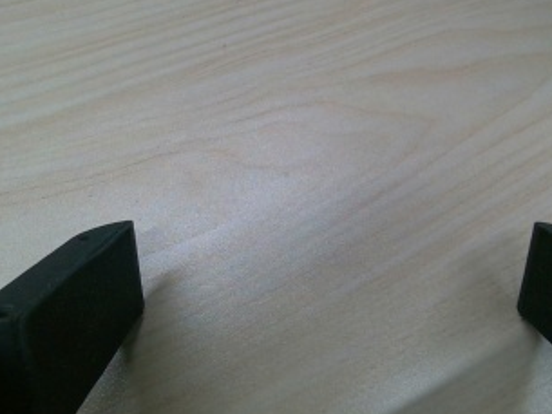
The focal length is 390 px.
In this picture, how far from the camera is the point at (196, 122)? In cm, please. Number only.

14.5

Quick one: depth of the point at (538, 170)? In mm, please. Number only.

136

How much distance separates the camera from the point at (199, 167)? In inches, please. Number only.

5.3

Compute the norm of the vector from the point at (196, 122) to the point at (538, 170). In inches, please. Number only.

4.9

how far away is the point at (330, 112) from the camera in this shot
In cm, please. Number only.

14.7

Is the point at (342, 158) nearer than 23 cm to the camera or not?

yep

